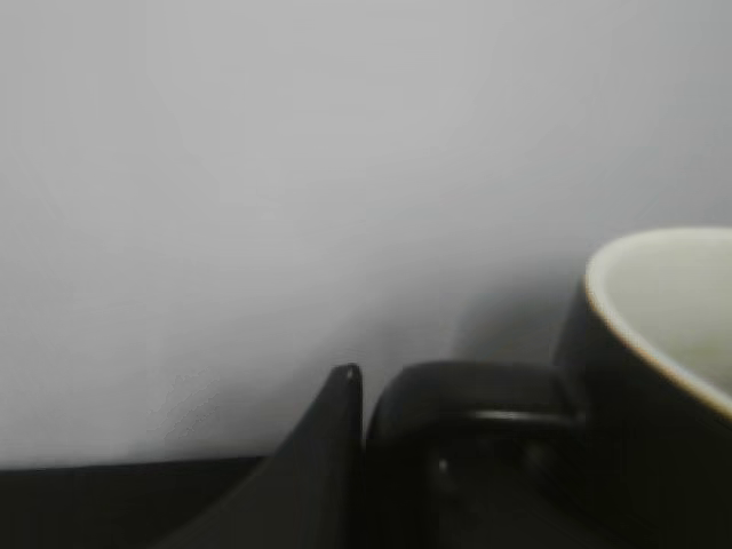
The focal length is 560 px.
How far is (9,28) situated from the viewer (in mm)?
121
